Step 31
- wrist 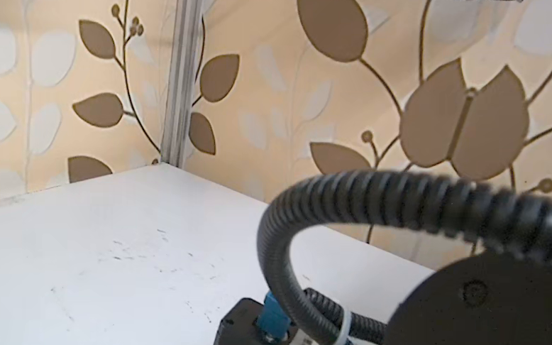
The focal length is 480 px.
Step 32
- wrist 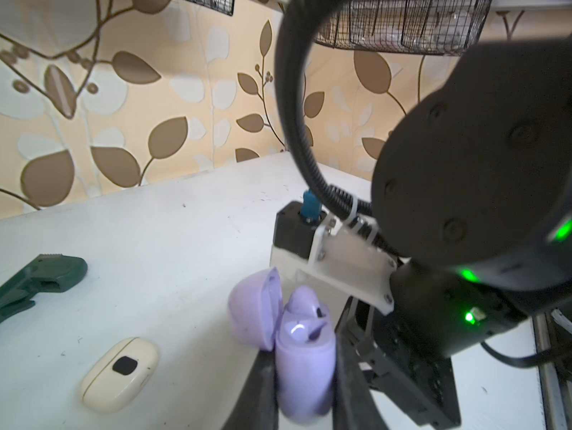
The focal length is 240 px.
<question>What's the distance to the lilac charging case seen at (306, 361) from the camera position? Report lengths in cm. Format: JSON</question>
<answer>{"value_cm": 7.1}</answer>
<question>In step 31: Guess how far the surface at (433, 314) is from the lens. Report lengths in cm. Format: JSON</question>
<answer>{"value_cm": 13.2}</answer>
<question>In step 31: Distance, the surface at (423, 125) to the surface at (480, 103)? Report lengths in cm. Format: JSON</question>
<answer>{"value_cm": 7.2}</answer>
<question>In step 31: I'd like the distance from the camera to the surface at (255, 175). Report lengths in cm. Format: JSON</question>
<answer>{"value_cm": 87.9}</answer>
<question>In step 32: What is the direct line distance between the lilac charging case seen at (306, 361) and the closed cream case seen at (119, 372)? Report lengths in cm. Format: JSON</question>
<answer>{"value_cm": 21.8}</answer>
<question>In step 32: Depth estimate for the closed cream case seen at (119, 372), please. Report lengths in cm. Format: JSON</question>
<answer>{"value_cm": 21.2}</answer>
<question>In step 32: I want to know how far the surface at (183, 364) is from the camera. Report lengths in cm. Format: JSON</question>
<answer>{"value_cm": 24.2}</answer>
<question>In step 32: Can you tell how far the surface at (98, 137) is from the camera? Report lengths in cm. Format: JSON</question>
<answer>{"value_cm": 50.2}</answer>
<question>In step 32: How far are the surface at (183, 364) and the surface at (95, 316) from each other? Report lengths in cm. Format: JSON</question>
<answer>{"value_cm": 12.2}</answer>
